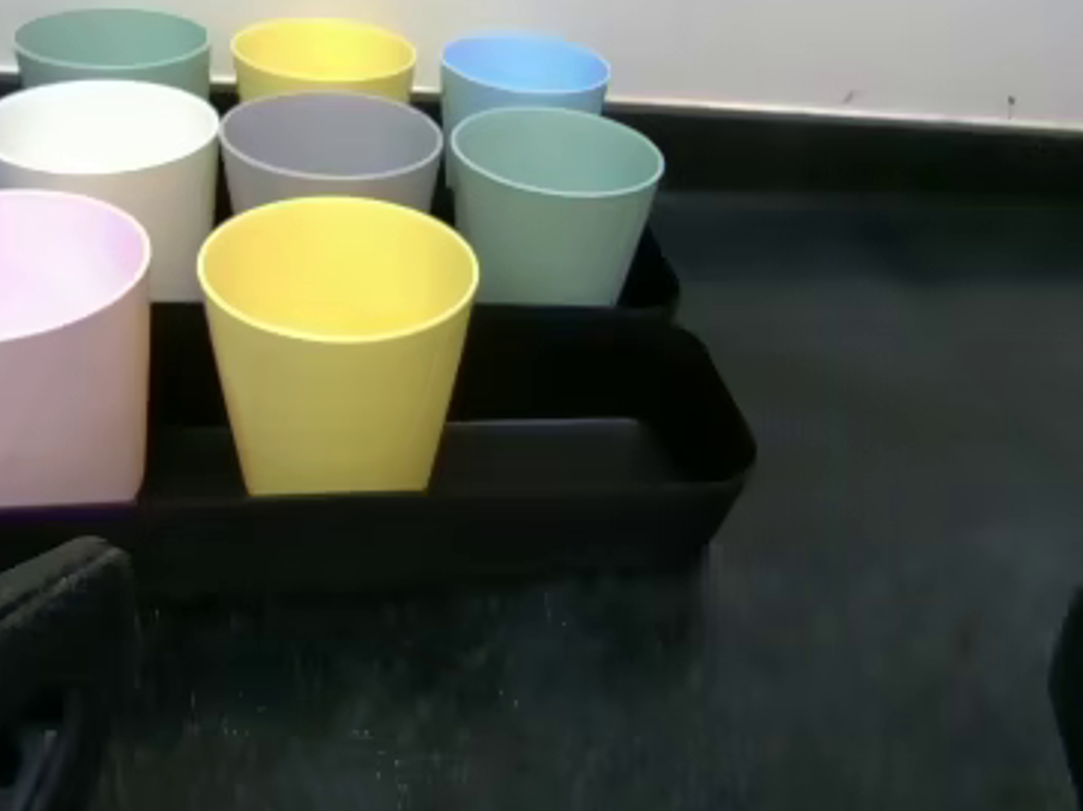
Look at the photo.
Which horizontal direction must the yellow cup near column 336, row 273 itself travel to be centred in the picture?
right
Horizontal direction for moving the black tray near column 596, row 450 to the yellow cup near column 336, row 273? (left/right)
left
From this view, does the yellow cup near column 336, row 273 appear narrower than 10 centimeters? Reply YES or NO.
YES
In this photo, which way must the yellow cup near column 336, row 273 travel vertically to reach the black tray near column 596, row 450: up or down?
down
